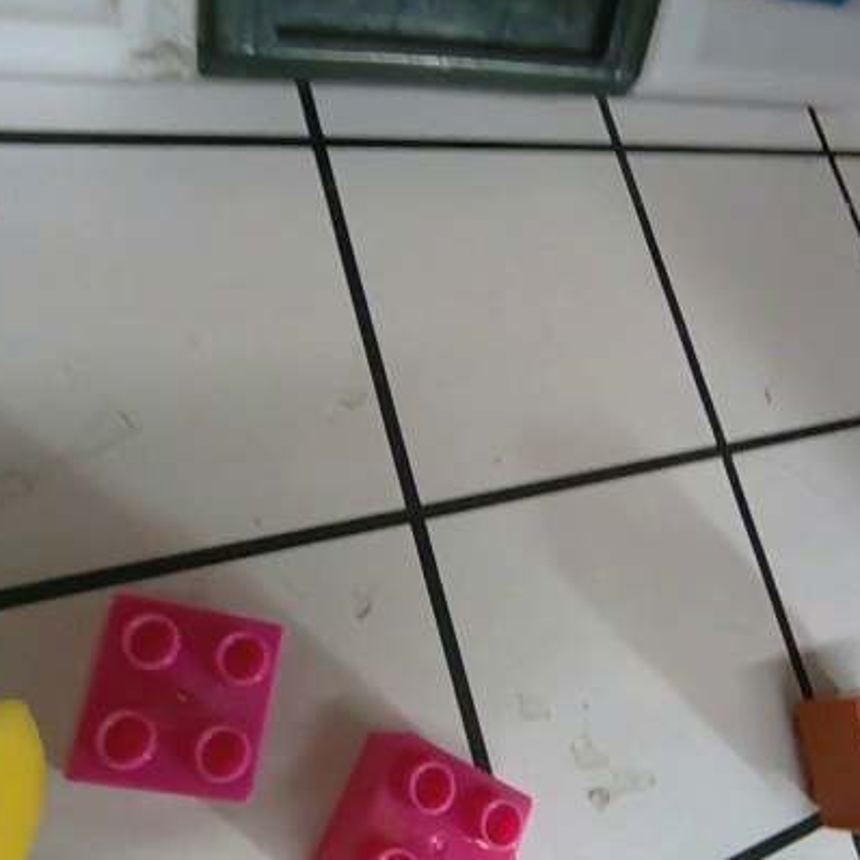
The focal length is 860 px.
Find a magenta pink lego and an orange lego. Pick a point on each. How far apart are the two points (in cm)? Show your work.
Magenta pink lego: at (178, 703), depth ≈ 14.9 cm
Orange lego: at (845, 731), depth ≈ 21.1 cm
Difference in the image plane ≈ 14.8 cm
Depth difference = 21.1 - 14.9 = 6.2 cm
Distance = sqrt(difference in the image plane^2 + depth difference^2) = sqrt(14.8^2 + 6.2^2) = 16.0 cm
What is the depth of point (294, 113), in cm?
22.1
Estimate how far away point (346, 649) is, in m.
0.18
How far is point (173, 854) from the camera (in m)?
0.16
